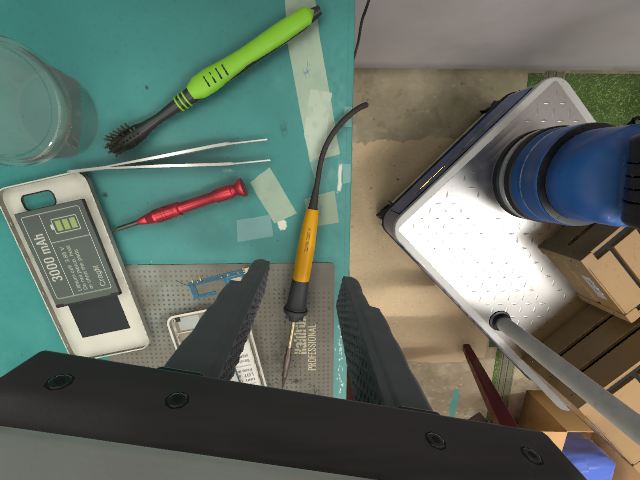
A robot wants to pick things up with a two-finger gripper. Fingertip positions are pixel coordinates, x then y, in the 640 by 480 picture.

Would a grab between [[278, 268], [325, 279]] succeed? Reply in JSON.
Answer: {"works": true}

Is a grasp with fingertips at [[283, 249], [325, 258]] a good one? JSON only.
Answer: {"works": true}

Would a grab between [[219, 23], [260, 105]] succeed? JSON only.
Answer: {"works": true}

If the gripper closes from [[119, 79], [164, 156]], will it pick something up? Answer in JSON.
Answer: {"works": false, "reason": "slips"}

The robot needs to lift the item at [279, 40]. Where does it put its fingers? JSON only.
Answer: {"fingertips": [[196, 58], [228, 107]]}

